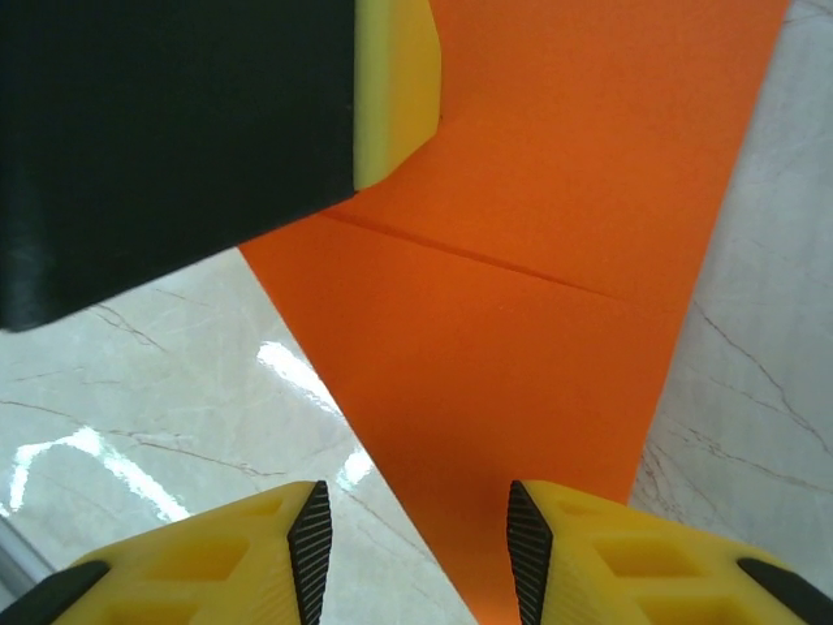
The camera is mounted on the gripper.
Can you confirm the jaws are lined up with the orange sheet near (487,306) to within 5 centimetres?
Answer: Yes
How far ahead, along the approach direction, is the orange sheet from the gripper fingers? Round it. Don't use digits.
Answer: Four centimetres
